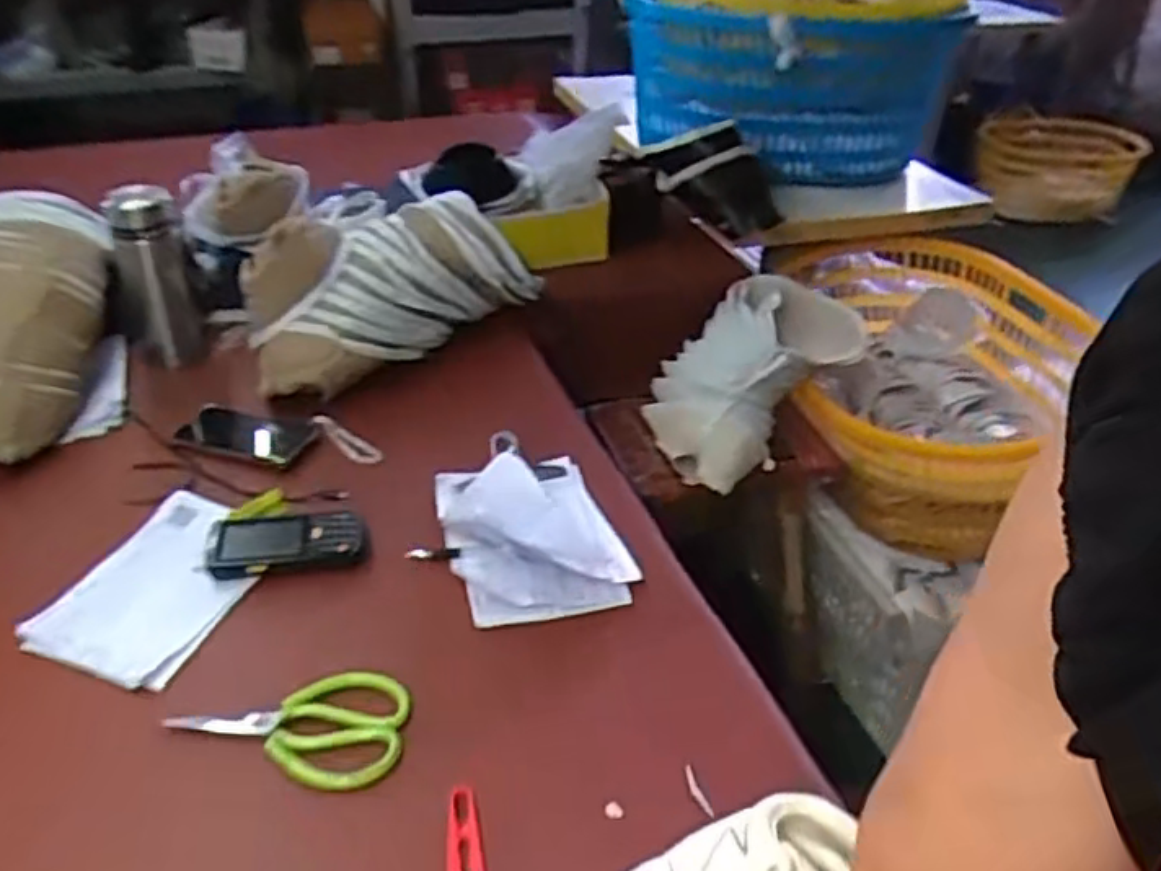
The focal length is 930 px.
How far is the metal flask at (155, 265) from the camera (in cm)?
119.9
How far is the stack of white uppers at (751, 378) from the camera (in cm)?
139.2
